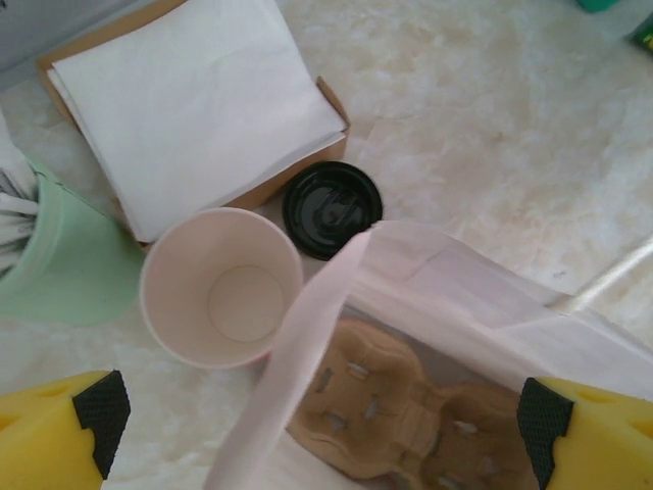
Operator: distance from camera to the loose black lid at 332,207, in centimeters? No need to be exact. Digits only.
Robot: 38
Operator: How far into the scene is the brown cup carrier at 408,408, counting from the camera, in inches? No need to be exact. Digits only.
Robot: 13
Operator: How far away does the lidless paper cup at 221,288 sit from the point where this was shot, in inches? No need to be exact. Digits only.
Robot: 13
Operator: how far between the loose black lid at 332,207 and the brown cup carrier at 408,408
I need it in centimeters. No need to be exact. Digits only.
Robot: 19
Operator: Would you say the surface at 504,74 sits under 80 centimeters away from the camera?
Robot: Yes.
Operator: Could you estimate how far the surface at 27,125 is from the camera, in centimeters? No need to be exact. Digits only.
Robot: 40
